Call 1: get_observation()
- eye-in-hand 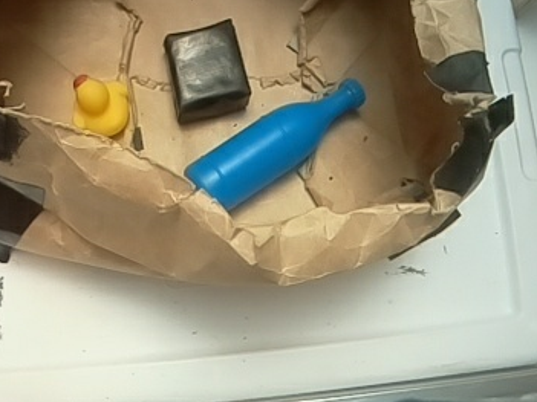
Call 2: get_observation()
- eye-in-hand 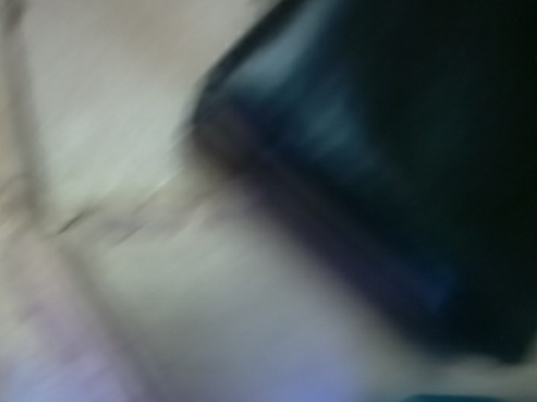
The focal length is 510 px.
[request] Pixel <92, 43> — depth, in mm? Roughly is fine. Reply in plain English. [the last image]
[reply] About 70 millimetres.
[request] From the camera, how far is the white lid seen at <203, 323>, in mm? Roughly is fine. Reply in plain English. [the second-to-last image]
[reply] 284 millimetres.
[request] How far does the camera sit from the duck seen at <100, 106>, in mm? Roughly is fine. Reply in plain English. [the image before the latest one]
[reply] 276 millimetres.
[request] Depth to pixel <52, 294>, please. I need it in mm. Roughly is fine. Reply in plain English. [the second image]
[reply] About 62 millimetres from the camera.
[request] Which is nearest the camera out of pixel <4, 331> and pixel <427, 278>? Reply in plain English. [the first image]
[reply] Pretty sure it's pixel <4, 331>.
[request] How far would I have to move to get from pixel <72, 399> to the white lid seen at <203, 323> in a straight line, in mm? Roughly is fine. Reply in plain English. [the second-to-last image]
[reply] Approximately 88 millimetres.
